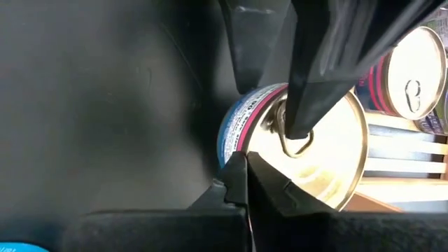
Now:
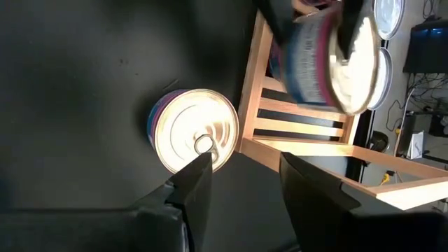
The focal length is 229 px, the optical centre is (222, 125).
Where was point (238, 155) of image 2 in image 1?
hidden
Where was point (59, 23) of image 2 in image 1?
[134, 73]
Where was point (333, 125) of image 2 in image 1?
[431, 159]
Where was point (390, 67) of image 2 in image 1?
out of view
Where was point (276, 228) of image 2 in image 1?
out of view
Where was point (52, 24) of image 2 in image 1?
[127, 76]
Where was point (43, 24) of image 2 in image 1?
[119, 77]
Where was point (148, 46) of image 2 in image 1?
[221, 87]
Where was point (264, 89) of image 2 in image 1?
hidden
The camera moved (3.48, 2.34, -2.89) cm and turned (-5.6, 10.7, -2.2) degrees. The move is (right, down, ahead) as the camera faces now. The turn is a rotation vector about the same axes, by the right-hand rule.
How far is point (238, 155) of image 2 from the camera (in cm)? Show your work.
In image 1: hidden, so can't triangulate
Depth ≈ 30.0 cm
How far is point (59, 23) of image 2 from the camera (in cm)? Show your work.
In image 1: (134, 73)
Lens distortion: small
Without the rotation = (134, 73) rotated by (5.6, -10.7, 2.2) degrees = (80, 38)
Disparity in x = 80 - 59 = 21 px
Pixels from centre = 80 - 222 = -142 px
Depth = (focal length · move right - pixels from centre · move ahead) / disparity = (229 · 3.48 - (-142) · (-2.89)) / 21 = (796.92 - 410.38) / 21 = 386.54 / 21 = 18.4 cm
